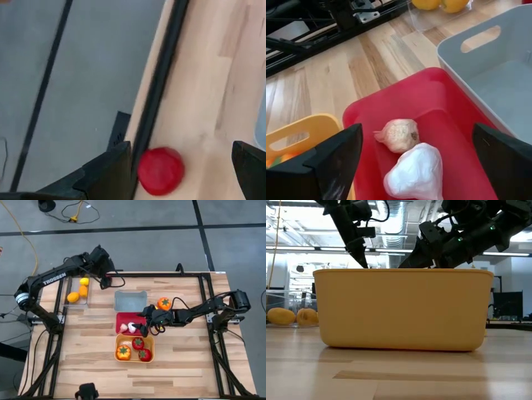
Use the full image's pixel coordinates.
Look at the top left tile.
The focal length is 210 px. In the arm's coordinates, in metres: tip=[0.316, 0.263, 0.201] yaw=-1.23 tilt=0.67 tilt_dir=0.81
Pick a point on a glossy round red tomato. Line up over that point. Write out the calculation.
Glossy round red tomato: pixel (160, 170)
Going straight down, the gripper lands at: (218, 160)
Gap right in the picture ≈ -0.067 m
Gap up in the picture ≈ -0.013 m
Picture right, in the arm's axes = (cos(yaw), sin(yaw)) = (cos(-1.23), sin(-1.23)) = (0.334, -0.942)
Picture up, in the arm's axes = (-sin(yaw), cos(yaw)) = (0.942, 0.334)
Move = gap right * picture right + gap up * picture up = -0.067 * (0.334, -0.942) + (-0.013) * (0.942, 0.334) = (-0.035, 0.059) m
Goal = tip + move = (0.316, 0.263) + (-0.035, 0.059) = (0.281, 0.322) m
Length of the move = sqrt((-0.035)^2 + 0.059^2) = 0.069 m
Lined up before the move (within 0.02 m)? 0.069 >= 0.02, so no
